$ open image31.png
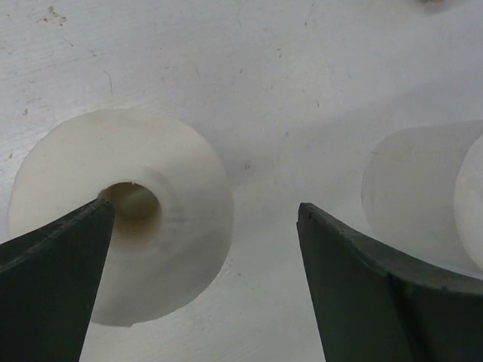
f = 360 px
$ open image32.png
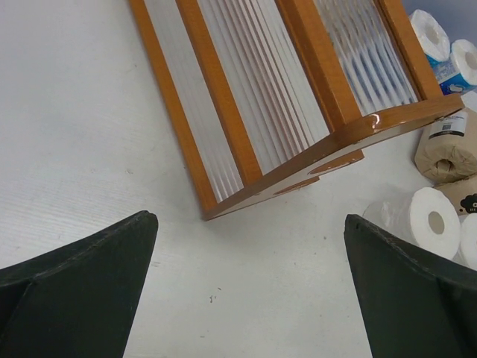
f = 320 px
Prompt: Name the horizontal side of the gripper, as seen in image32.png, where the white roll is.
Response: right

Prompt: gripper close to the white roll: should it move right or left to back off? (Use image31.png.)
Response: right

